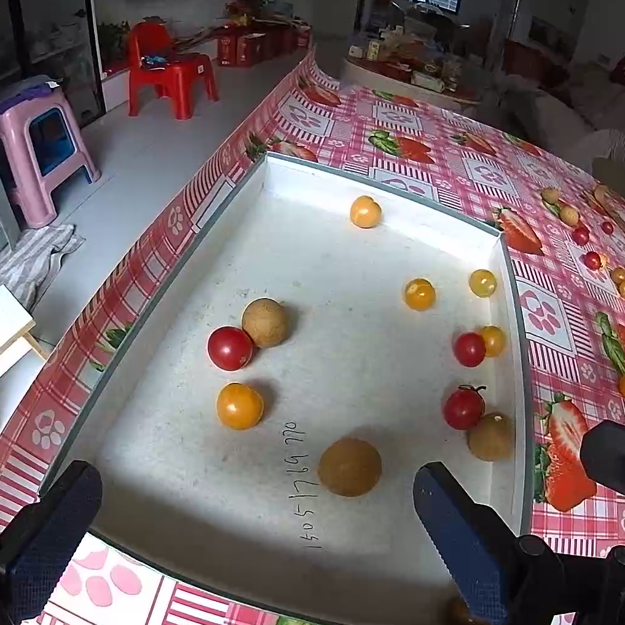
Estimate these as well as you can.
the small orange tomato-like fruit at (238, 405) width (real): 0.9 inches.
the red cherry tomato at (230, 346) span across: 0.9 inches.
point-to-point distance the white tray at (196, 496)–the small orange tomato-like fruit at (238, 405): 1.8 inches.
